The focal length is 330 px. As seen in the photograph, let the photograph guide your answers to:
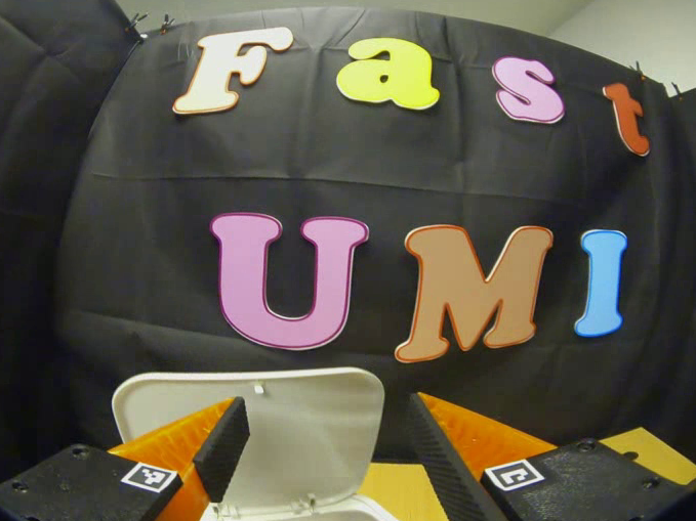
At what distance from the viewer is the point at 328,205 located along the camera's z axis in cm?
55.9

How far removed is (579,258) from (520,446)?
25.46 inches

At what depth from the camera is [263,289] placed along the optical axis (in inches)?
22.13

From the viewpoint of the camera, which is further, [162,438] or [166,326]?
[166,326]

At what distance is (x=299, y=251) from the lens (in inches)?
22.04

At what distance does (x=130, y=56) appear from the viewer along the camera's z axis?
1.883ft

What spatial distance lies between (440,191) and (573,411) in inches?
26.66

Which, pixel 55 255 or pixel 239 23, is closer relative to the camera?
pixel 55 255

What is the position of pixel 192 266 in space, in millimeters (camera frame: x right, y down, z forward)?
(-297, 17, 568)

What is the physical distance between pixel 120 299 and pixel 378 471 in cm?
69.6

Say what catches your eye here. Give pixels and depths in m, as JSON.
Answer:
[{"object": "raised lid", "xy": [291, 434], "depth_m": 0.179}]

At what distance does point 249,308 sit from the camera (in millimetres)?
564

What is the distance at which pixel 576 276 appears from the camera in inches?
22.10

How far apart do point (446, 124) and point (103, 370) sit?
96.5 cm

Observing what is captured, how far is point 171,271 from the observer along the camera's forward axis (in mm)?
571

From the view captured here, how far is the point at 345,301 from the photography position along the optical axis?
557 mm

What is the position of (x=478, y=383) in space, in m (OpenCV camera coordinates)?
(0.266, 0.287, 0.582)
